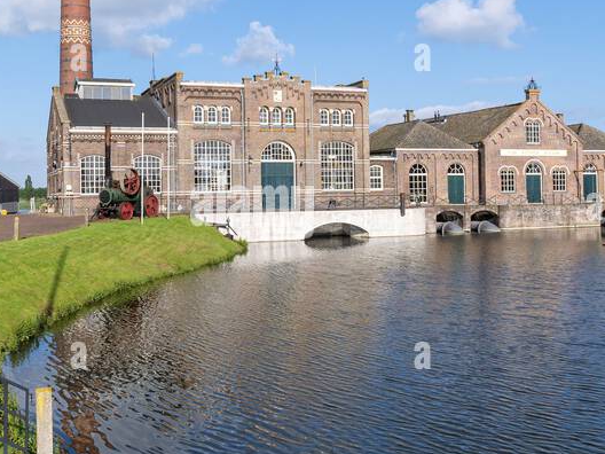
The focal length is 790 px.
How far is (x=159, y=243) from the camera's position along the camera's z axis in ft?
153

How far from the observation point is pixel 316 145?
2966 inches

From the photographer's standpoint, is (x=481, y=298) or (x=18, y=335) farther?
(x=481, y=298)

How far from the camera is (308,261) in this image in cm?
5139

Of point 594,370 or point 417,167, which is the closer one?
point 594,370

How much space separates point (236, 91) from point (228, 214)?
13.0m

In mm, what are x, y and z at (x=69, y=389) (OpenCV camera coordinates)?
(-5420, 3759, 17768)

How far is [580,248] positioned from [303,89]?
28.7 m

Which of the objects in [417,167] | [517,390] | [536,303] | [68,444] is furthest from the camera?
[417,167]

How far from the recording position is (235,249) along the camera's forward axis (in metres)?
57.3

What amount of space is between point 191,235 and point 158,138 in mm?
19101

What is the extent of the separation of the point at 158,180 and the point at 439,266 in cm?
3080

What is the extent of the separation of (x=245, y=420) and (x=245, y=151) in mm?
57426

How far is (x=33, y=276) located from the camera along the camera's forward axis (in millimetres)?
28875

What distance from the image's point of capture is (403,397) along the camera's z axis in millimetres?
17705

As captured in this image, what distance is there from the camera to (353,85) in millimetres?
77410

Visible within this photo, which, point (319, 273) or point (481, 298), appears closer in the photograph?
point (481, 298)

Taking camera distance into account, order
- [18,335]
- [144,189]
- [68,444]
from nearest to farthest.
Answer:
1. [68,444]
2. [18,335]
3. [144,189]

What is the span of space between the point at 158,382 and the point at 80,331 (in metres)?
7.09

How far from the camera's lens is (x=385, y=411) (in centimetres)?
1660

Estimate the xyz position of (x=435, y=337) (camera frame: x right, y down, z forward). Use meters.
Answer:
(4.13, 3.48, 24.82)

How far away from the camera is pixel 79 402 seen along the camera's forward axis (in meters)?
16.8

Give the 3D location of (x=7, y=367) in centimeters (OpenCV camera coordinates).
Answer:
(-742, 352, 1917)
